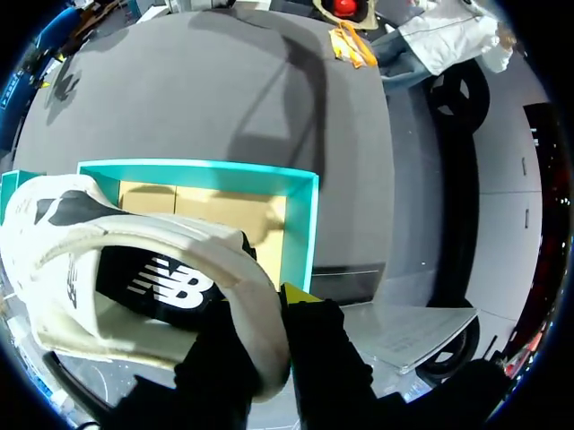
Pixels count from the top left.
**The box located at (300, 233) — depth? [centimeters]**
27 cm.

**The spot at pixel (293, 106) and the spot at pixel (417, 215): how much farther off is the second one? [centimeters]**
103 cm.

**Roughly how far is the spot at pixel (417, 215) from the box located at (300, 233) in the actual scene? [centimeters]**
165 cm.

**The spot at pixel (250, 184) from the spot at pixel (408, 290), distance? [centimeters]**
186 cm.

